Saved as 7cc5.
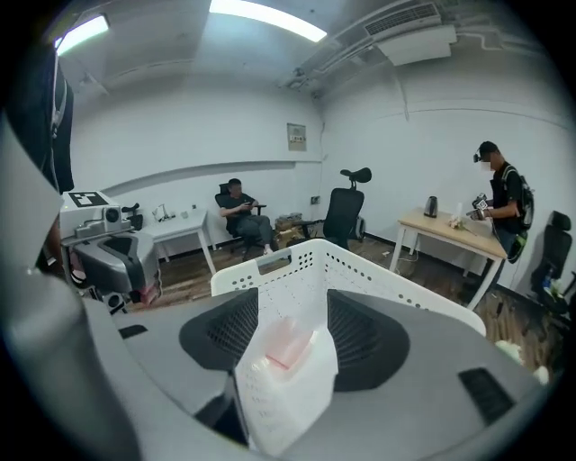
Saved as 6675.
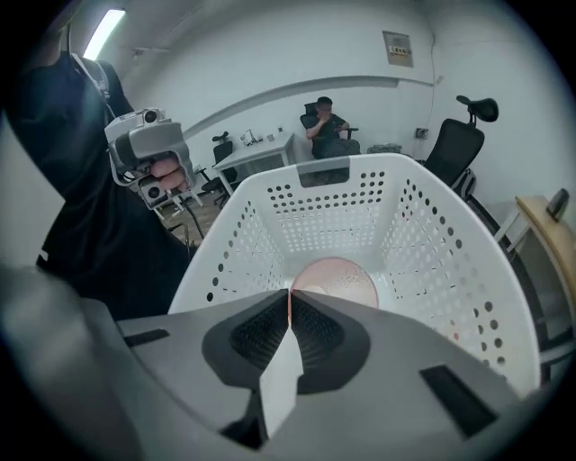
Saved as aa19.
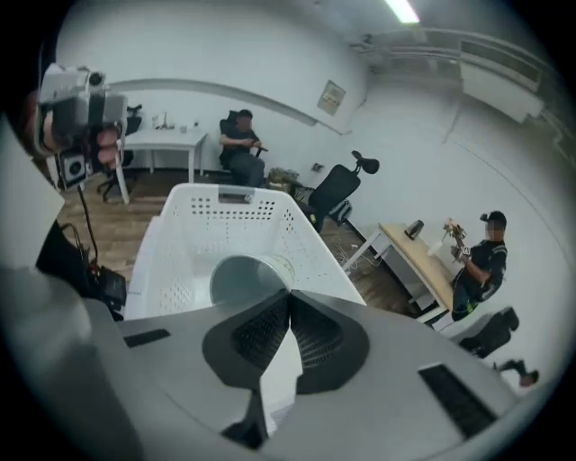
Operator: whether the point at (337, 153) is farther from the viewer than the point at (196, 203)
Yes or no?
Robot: yes
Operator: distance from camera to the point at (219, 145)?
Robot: It's roughly 1.95 m from the lens.
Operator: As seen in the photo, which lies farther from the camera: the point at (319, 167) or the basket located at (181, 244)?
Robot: The point at (319, 167), by depth.
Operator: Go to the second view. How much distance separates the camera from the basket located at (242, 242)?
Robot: Close to 0.18 m.
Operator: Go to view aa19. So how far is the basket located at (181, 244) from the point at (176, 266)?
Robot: It's about 0.06 m.
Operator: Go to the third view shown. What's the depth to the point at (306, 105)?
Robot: Depth: 1.92 m.
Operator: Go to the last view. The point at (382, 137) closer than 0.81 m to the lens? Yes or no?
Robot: no
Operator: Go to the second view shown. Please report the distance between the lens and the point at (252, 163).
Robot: It's 2.44 m away.
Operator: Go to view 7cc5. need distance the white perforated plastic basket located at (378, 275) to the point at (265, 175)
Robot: Best guess: 2.60 m.
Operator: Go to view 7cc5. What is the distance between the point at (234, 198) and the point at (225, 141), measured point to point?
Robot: Estimated: 1.00 m.
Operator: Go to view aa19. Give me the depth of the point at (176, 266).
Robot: That's 0.20 m.
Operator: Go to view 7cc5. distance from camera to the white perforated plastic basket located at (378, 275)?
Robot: I'd estimate 0.21 m.
